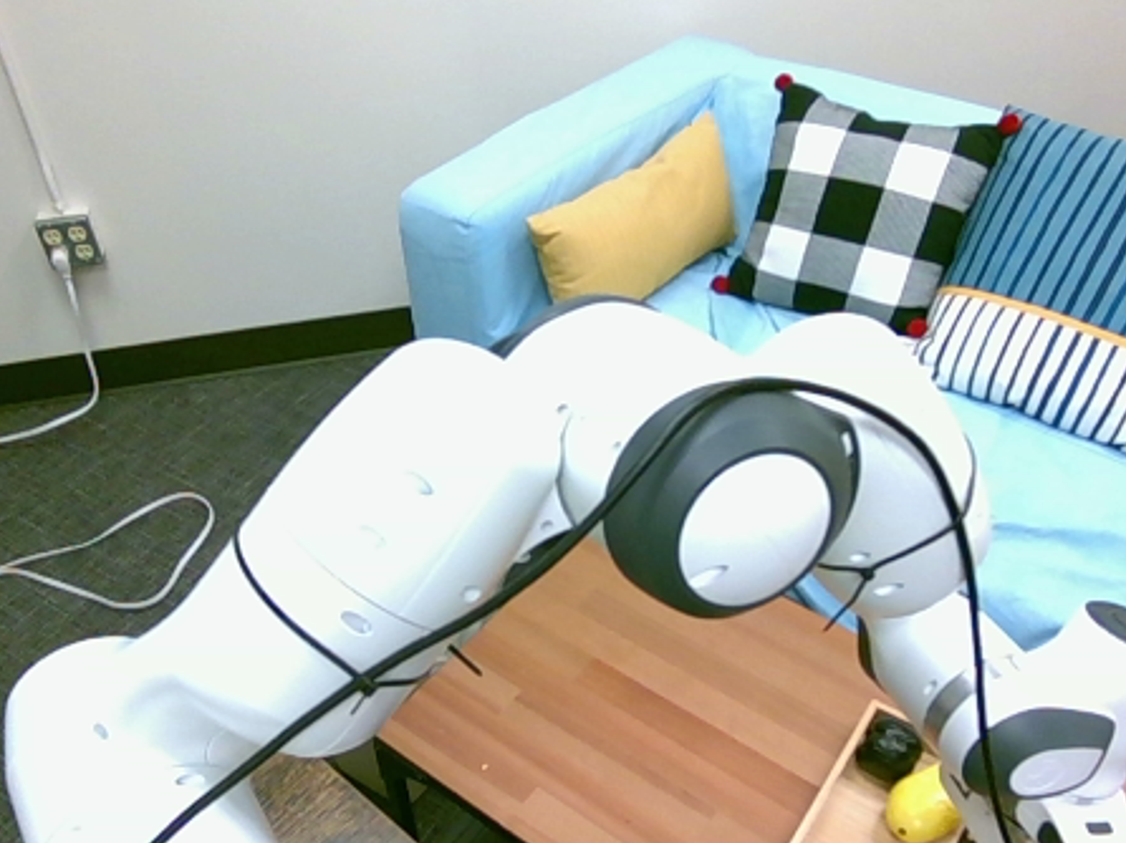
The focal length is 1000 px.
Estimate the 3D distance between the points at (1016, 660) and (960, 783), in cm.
23.4
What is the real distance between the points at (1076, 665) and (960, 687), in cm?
7.5
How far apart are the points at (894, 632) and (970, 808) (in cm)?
23.2
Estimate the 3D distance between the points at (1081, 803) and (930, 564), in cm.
34.1
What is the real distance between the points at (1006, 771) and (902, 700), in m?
0.093
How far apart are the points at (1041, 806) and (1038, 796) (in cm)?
7.1
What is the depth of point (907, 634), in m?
0.744
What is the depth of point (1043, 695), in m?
0.670
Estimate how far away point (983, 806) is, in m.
0.852
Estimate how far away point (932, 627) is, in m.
0.738
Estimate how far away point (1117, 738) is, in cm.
67.8
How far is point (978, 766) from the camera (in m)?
0.679
